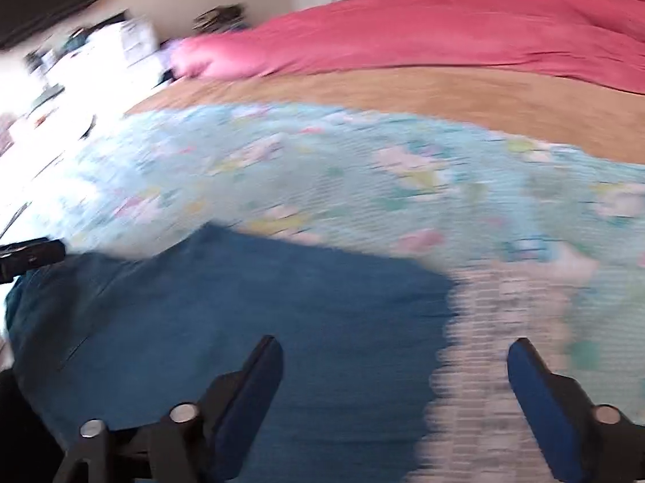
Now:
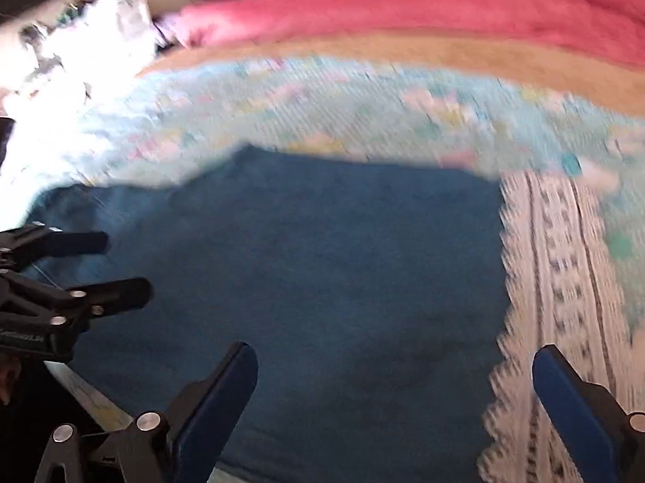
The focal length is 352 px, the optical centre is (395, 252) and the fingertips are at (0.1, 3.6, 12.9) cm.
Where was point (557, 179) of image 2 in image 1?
[520, 278]
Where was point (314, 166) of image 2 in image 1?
[269, 248]
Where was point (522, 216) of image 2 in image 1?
[468, 327]
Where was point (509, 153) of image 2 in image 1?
[478, 229]
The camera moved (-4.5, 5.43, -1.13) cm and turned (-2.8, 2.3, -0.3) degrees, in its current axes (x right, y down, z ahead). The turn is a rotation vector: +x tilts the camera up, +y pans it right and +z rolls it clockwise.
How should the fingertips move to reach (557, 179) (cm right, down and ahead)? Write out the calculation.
In image 1: (520, 278)
Lens distortion: too large to triangulate
Depth by eye ≈ 22.3 cm
Right of the camera ≈ 11.3 cm
Down from the camera ≈ -5.1 cm
Offset = (right, down, depth) − fingertips = (11.3, -5.1, 22.3) − (0.1, 3.6, 12.9) = (11.2, -8.7, 9.4) cm
Would closing now pinch that exact spot? no
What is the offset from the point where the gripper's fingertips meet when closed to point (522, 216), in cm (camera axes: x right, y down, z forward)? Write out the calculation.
In image 1: (468, 327)
Lens distortion: small
Corrected for the turn = (468, 327) rotated by (2.8, -2.3, 0.3) degrees = (452, 309)
Shift in y = 309 − 216 = 93 px
Pixels from centre = 309 − 252 = 57 px
Depth = (focal length × move down − pixels from centre × move ahead) ÷ shift = (352 × 5.43 − 57 × (-1.13)) ÷ 93 = (1911.36 − (-64.41)) ÷ 93 = 1975.77 ÷ 93 = 21.2 cm
Right of the camera ≈ 8.1 cm
Down from the camera ≈ -2.3 cm
Offset = (right, down, depth) − fingertips = (8.1, -2.3, 21.2) − (0.1, 3.6, 12.9) = (8.0, -5.9, 8.3) cm
Would closing now pinch that exact spot? no
